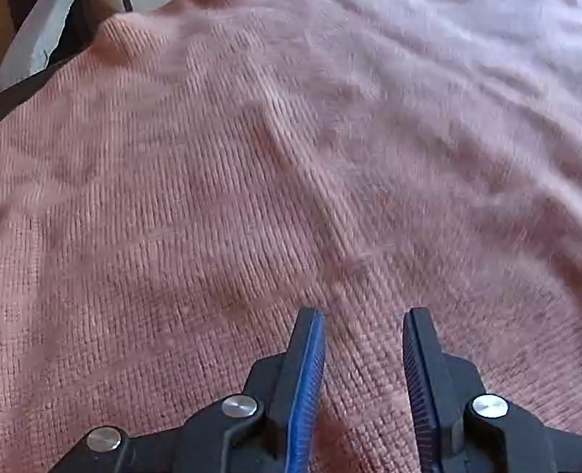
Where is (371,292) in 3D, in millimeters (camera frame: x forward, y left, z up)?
(165, -29, -21)

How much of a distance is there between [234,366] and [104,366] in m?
0.059

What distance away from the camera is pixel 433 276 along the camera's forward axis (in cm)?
16.3

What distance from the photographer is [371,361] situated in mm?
149

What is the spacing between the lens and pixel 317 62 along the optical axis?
26.4 centimetres

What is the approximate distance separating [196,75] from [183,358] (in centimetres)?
19.4

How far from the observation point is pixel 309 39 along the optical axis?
283 millimetres

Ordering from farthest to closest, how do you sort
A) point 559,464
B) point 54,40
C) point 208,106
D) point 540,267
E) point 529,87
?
point 54,40, point 208,106, point 529,87, point 540,267, point 559,464

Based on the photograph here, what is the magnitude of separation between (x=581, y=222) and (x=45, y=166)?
307 millimetres

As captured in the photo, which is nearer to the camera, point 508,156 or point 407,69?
point 508,156

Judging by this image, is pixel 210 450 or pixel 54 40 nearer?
pixel 210 450

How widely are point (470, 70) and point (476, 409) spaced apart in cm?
21.8

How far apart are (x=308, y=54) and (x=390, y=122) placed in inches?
3.53

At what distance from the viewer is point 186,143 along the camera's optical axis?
9.60 inches

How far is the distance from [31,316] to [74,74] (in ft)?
0.716

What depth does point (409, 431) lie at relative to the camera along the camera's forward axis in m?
0.131

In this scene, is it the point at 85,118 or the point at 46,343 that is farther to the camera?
the point at 85,118

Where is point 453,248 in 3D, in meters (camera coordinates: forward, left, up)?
(0.168, -0.063, -0.005)

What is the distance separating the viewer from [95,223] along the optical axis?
0.223 metres

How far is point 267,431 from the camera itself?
0.251 ft

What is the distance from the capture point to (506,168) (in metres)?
0.184

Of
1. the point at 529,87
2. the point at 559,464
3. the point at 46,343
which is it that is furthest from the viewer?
the point at 529,87

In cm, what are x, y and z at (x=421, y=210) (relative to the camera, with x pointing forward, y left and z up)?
(18.2, -5.4, 1.1)
